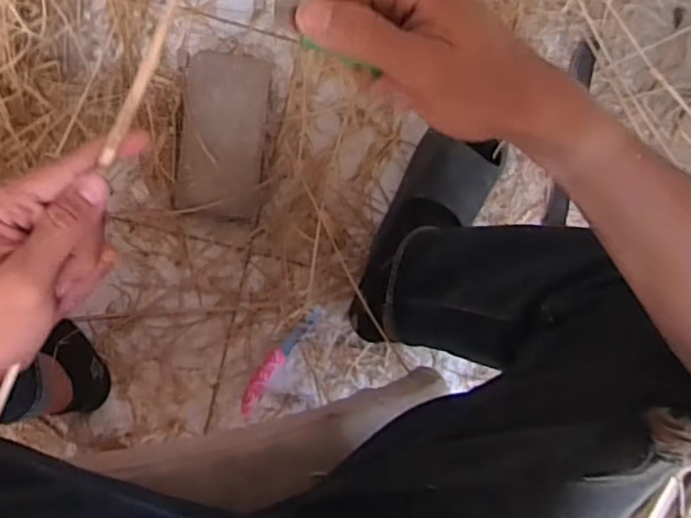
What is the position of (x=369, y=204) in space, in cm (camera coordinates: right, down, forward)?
(3.3, -7.7, 89.0)

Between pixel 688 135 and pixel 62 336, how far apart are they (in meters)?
0.934

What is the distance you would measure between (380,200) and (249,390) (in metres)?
0.322

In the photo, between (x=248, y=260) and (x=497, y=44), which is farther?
(x=248, y=260)

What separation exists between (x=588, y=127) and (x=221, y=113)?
556mm

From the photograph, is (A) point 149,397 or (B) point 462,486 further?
(A) point 149,397

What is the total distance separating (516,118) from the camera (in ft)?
0.987

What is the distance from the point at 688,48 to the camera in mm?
974

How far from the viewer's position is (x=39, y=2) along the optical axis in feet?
2.440

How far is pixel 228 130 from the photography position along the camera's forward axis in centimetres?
77.5

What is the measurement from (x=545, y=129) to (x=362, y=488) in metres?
0.332

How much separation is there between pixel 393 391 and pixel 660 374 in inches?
14.38

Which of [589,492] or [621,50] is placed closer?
[589,492]

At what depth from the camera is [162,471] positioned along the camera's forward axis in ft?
2.050

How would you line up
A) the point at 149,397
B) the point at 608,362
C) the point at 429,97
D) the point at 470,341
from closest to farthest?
the point at 429,97 → the point at 608,362 → the point at 470,341 → the point at 149,397

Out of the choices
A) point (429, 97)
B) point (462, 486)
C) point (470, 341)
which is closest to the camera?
point (429, 97)

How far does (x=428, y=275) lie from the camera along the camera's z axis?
698 mm

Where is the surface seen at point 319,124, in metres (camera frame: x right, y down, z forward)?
(-0.038, -0.191, 0.882)

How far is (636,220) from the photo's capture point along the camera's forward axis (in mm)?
323

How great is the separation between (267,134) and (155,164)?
15.5 cm

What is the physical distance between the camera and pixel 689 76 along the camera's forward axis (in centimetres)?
98.0

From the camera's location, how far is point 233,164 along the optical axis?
2.577ft

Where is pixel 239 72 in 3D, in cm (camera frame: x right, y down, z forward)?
(-13.6, -23.9, 78.5)
